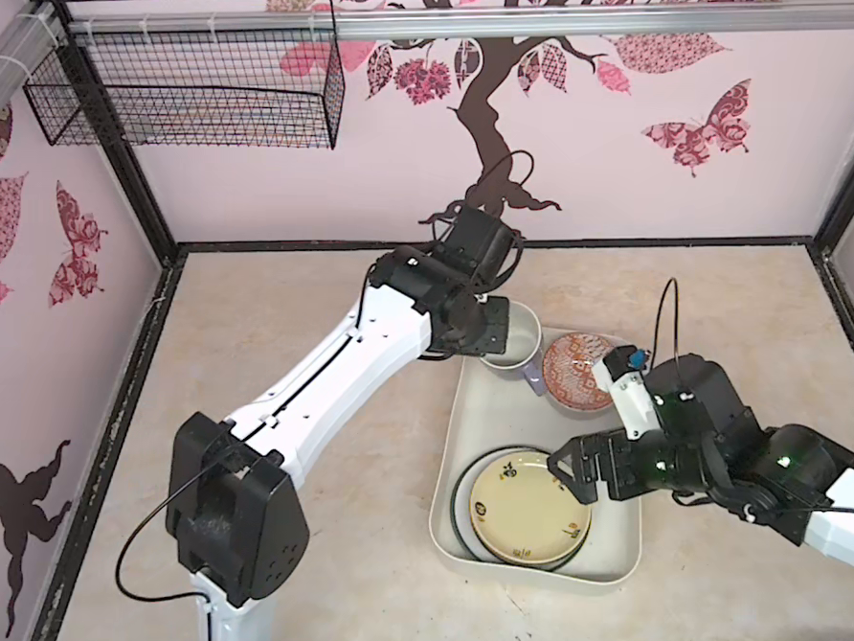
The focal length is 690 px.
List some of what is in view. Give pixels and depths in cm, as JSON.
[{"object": "white plate green emblem", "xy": [463, 486], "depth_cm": 91.7}, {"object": "black wire basket", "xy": [93, 90], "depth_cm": 98.3}]
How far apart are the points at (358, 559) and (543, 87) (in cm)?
72.4
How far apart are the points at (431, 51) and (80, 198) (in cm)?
54.5
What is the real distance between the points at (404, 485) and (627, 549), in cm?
30.5
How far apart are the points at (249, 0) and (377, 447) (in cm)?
62.9
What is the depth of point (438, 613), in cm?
84.5
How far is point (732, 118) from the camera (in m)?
1.11
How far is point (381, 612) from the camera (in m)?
0.85
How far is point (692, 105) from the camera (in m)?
1.08
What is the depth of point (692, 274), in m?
1.19
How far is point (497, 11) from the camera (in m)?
0.96
